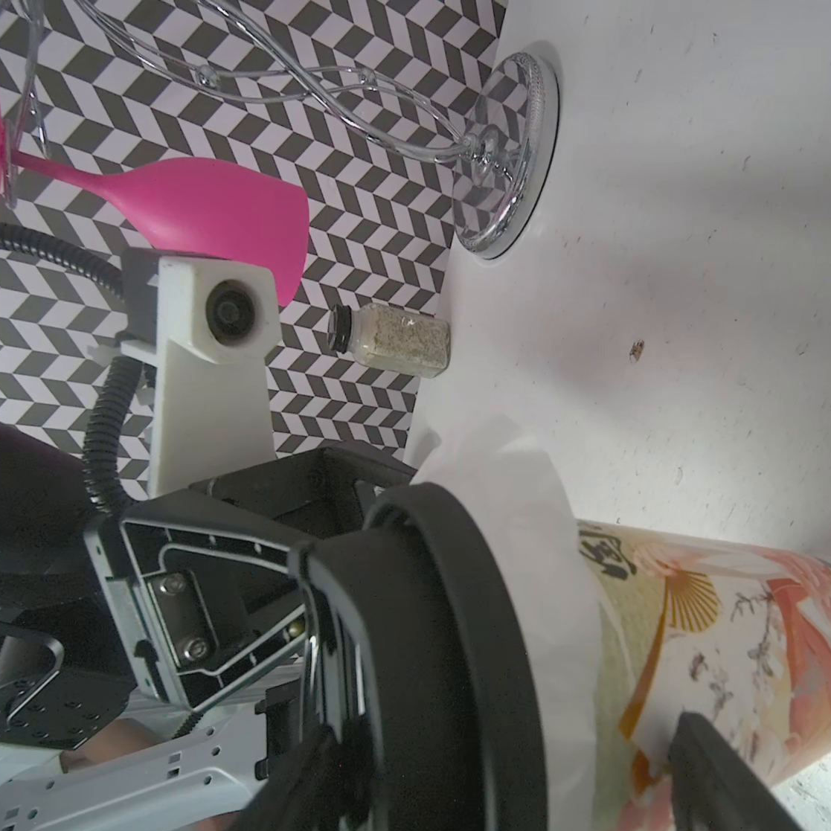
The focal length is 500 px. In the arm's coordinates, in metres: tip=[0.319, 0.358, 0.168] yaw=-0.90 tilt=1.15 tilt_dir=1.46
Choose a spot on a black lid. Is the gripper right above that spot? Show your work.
Black lid: pixel (345, 329)
Where the gripper would land: (464, 741)
Offset right in the picture ≈ -0.336 m
Offset up in the picture ≈ 0.241 m
Picture right, in the arm's axes = (cos(yaw), sin(yaw)) = (cos(-0.90), sin(-0.90)) = (0.622, -0.783)
Picture up, in the arm's axes = (-sin(yaw), cos(yaw)) = (0.783, 0.622)
Move = offset right × picture right + offset up × picture up = -0.336 × (0.622, -0.783) + 0.241 × (0.783, 0.622) = (-0.020, 0.413) m
Goal = tip + move = (0.319, 0.358) + (-0.020, 0.413) = (0.299, 0.771) m
Distance to move = √((-0.020)² + 0.413²) = 0.413 m
Lined up (within 0.02 m)? 0.413 ≥ 0.02, so no
